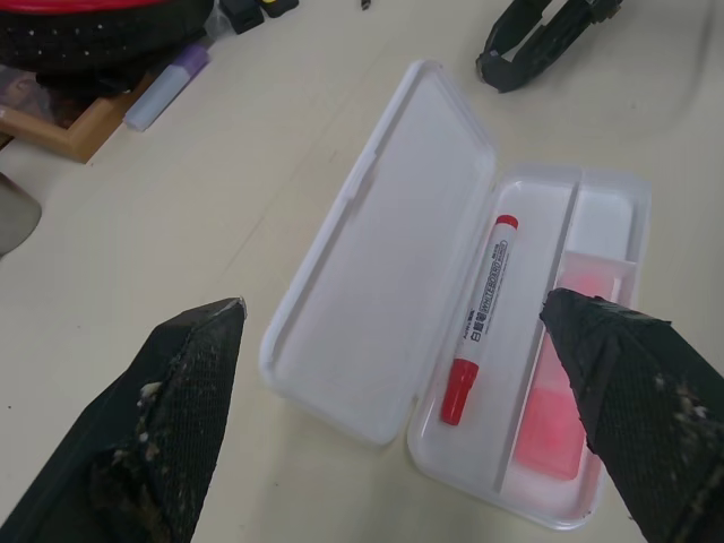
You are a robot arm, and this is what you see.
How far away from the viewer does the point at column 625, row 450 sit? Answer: Around 7.3 cm
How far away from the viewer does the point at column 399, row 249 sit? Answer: Around 22.9 cm
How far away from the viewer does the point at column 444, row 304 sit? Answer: Around 24.8 cm
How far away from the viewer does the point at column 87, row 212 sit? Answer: Around 40.1 cm
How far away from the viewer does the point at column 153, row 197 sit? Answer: Around 38.7 cm
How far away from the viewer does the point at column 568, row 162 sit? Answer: Around 28.7 cm
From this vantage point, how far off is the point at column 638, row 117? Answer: Around 29.2 cm
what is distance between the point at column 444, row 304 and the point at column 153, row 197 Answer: Around 27.9 cm
